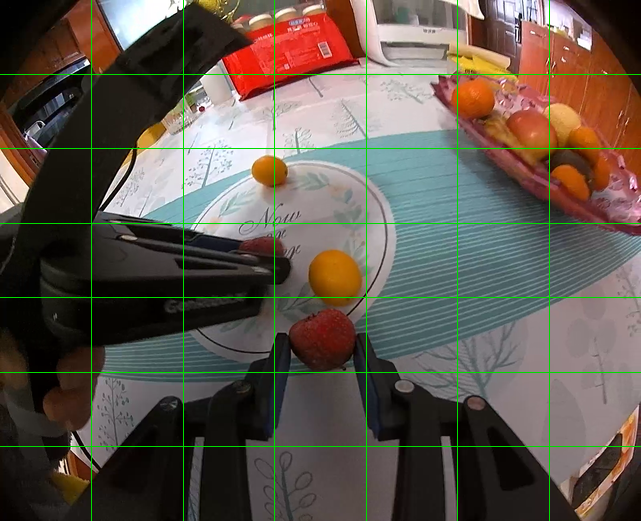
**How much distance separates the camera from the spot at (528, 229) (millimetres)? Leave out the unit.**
152

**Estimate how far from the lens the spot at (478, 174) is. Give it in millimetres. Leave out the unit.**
190

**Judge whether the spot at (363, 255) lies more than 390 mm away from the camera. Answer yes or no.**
No.

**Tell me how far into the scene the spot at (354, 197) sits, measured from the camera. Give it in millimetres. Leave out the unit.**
203

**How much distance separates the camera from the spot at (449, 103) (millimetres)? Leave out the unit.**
146

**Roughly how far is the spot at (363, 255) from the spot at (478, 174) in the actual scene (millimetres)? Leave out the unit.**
151

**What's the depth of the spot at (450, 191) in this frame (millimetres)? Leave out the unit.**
186

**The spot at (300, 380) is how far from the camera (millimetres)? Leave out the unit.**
142

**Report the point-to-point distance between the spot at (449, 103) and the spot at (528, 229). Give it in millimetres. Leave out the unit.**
126

